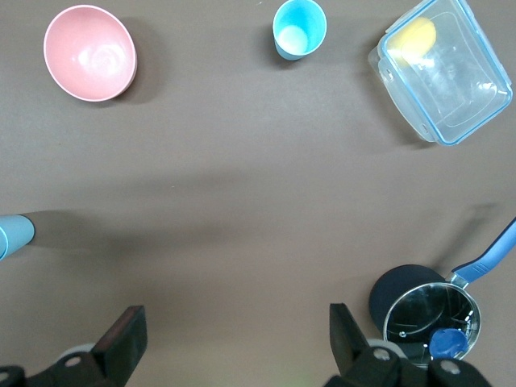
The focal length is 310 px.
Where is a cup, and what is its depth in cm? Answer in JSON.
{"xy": [300, 19], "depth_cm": 49.2}
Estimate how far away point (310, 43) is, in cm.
49.6
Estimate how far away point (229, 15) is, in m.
0.50
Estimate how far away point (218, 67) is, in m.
0.52
